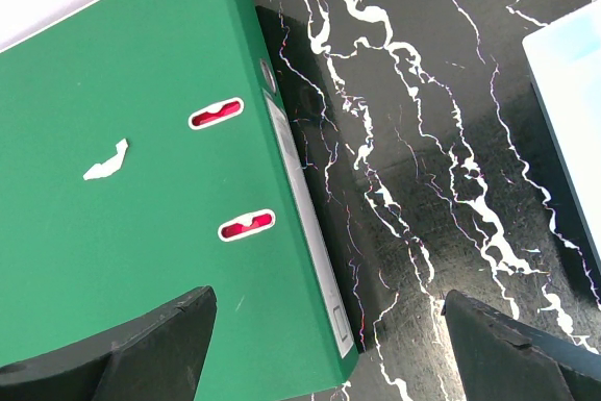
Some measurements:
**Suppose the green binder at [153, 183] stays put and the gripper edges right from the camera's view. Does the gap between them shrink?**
no

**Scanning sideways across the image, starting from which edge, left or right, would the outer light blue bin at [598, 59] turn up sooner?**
right

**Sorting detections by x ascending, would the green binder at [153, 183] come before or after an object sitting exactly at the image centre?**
before

